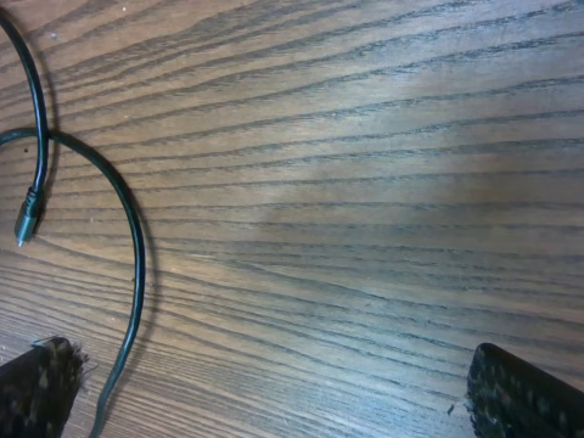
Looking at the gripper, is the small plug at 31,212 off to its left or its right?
For the small plug at 31,212, it's left.
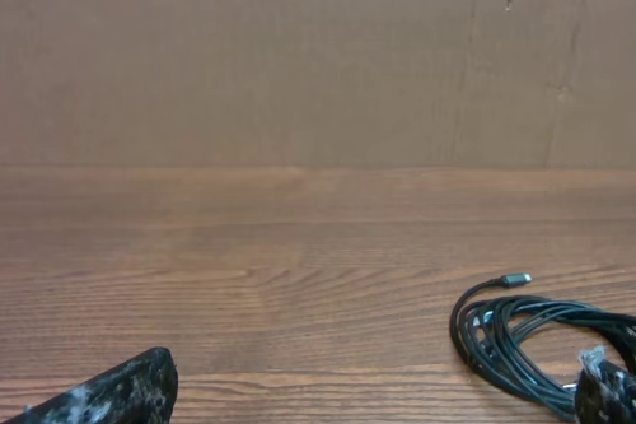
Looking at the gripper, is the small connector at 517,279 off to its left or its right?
For the small connector at 517,279, it's right.
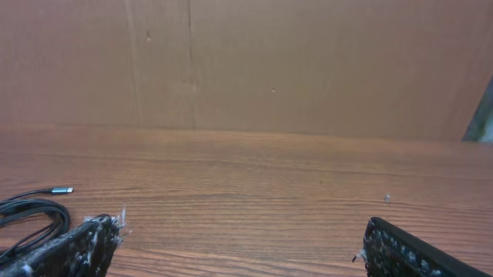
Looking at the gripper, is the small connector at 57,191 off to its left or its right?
For the small connector at 57,191, it's left.
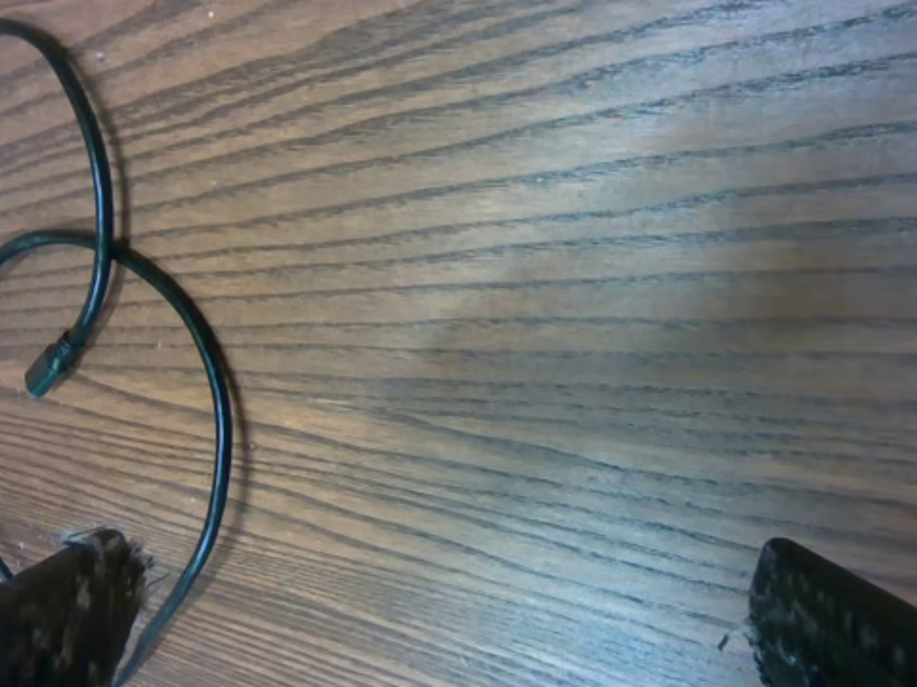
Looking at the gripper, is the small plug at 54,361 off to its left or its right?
For the small plug at 54,361, it's left.
